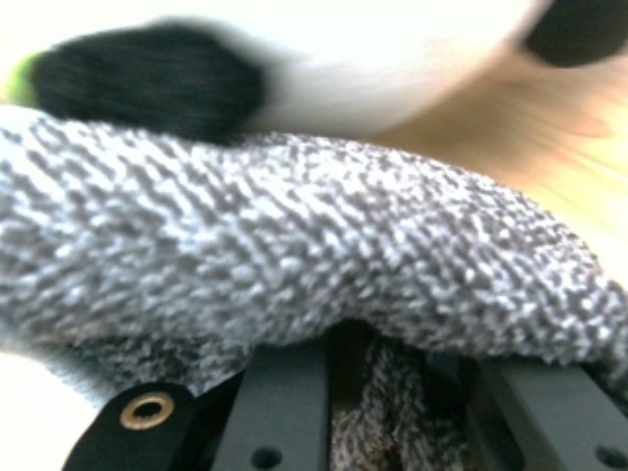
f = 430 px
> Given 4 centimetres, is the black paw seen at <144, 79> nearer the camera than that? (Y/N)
N
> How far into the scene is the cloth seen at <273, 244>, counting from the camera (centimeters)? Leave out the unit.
5.7
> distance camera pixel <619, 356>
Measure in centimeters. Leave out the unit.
5.9
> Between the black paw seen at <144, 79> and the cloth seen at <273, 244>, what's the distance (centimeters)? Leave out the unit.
3.4
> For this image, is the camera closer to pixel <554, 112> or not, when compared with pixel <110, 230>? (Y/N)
N
